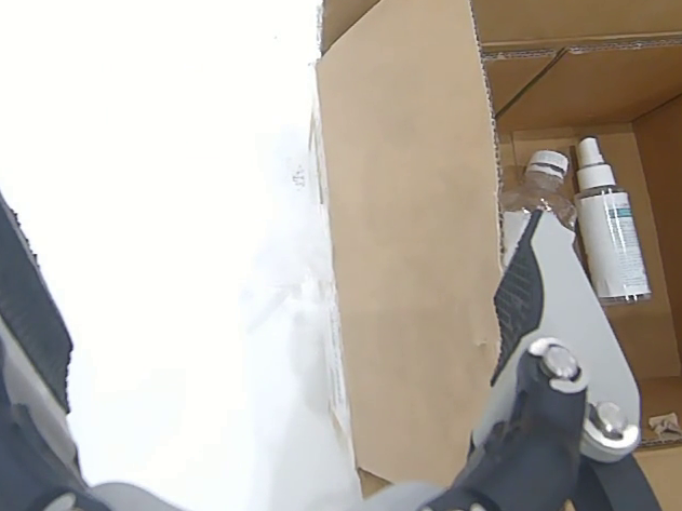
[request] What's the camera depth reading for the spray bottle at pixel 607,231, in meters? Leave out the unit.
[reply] 0.414
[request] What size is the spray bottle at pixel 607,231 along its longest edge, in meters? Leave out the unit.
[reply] 0.136
